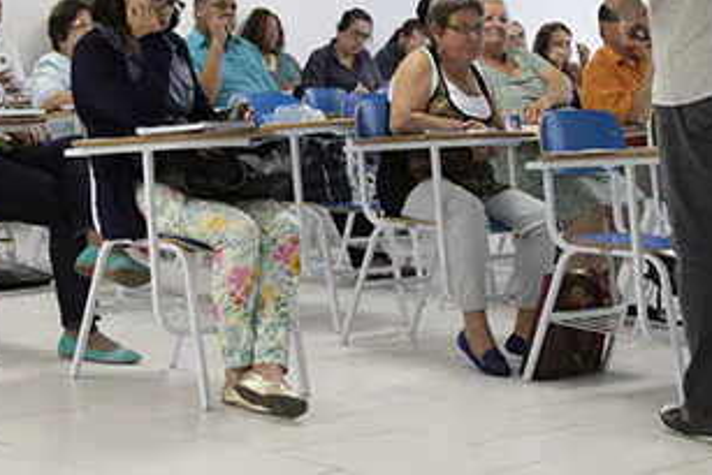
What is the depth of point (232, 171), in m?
4.25
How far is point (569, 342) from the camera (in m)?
4.58
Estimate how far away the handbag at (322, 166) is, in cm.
591.8
